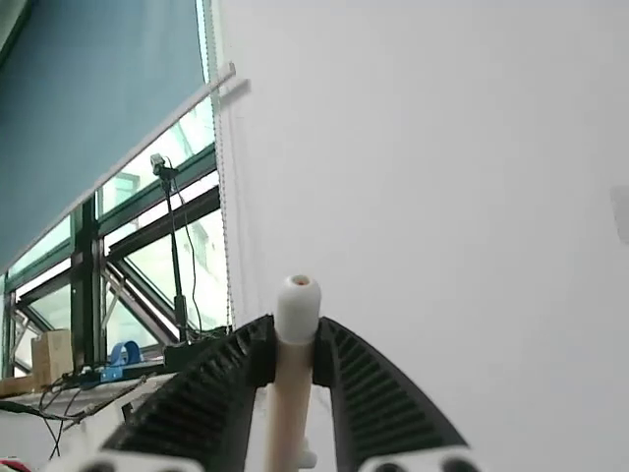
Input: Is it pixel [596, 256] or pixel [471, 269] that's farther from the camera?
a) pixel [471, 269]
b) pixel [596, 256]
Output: a
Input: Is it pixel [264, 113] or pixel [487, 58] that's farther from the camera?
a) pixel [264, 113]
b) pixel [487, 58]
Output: a
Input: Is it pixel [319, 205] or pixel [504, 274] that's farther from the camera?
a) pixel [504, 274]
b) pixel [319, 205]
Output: b
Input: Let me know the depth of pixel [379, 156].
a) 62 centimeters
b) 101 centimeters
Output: a
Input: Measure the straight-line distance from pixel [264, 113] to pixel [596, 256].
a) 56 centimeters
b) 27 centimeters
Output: a
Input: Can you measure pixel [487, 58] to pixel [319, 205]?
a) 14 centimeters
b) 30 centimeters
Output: b
